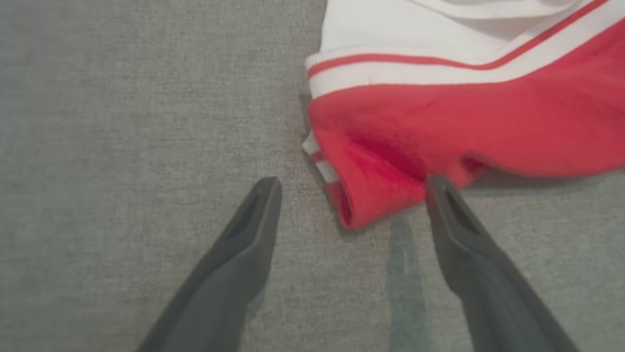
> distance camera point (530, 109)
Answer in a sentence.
It's 120 millimetres away.
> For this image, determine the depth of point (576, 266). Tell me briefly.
Depth: 121 millimetres.
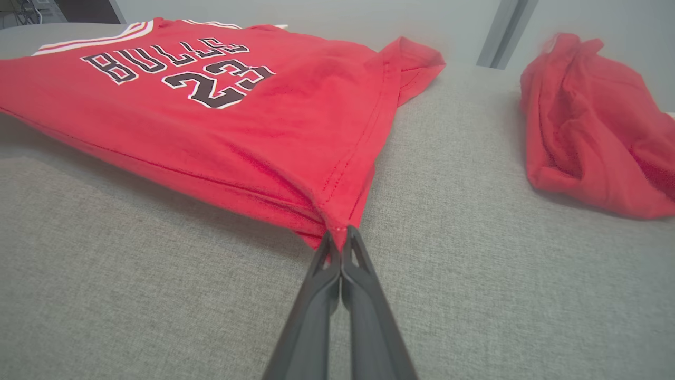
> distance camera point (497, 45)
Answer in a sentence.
It's 529 millimetres away.
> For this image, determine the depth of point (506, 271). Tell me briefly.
Depth: 149 millimetres.
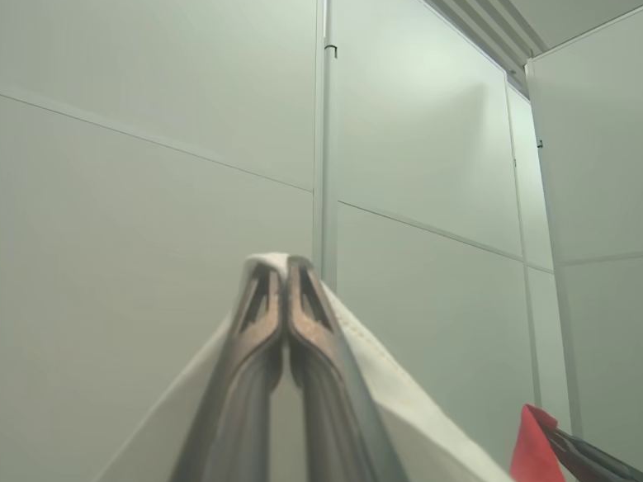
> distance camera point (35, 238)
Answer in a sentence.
It's 413 millimetres away.
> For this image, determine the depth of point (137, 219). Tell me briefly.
Depth: 488 millimetres.
